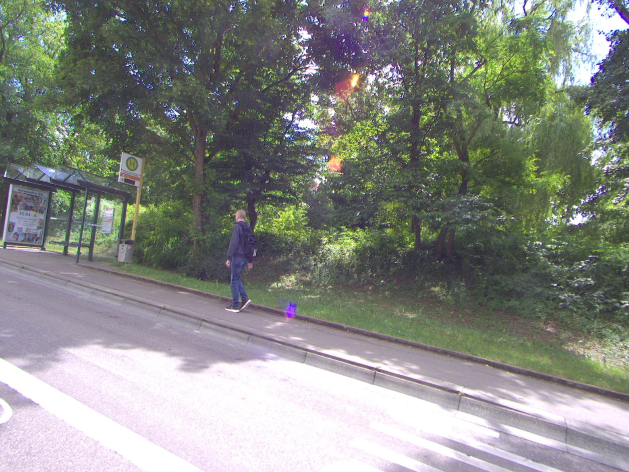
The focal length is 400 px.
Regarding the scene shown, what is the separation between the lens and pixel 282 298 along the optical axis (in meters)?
10.4

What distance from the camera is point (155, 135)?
639 inches

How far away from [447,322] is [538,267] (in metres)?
3.65

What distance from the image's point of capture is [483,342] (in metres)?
7.50

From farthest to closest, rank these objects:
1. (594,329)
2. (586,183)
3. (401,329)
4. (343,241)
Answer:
(586,183), (343,241), (594,329), (401,329)

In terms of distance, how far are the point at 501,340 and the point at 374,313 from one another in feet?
8.89

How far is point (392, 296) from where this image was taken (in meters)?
11.8

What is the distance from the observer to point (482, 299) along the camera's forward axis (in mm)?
11386

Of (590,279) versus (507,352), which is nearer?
(507,352)

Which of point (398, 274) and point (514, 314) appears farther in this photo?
point (398, 274)

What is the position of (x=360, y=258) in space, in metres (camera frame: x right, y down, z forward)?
(1.70, 0.80, 14.95)

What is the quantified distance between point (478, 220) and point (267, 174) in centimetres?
964

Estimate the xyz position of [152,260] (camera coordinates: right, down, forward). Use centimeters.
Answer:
(-592, 85, 1427)

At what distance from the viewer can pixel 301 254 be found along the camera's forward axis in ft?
50.3

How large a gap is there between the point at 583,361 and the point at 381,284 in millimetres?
5915

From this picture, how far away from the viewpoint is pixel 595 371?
647cm

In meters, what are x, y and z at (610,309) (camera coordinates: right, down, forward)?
(7.10, 1.71, 9.84)

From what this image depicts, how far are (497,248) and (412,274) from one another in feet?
9.35

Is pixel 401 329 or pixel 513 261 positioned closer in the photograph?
pixel 401 329

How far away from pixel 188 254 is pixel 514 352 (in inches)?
441

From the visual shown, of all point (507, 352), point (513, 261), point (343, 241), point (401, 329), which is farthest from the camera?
point (343, 241)

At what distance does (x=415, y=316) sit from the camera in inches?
399

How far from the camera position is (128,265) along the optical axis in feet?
39.6
